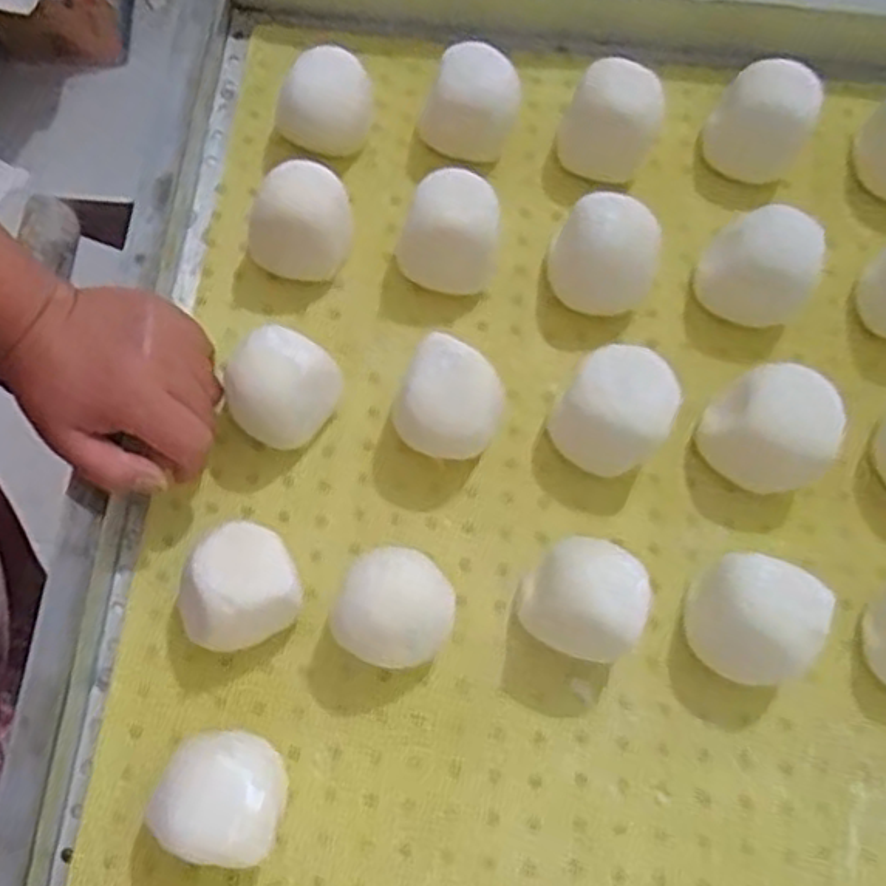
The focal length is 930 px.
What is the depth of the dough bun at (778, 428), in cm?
50.2
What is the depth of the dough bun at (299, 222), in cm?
52.5
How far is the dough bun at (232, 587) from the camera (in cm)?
47.2
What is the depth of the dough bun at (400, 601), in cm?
47.3
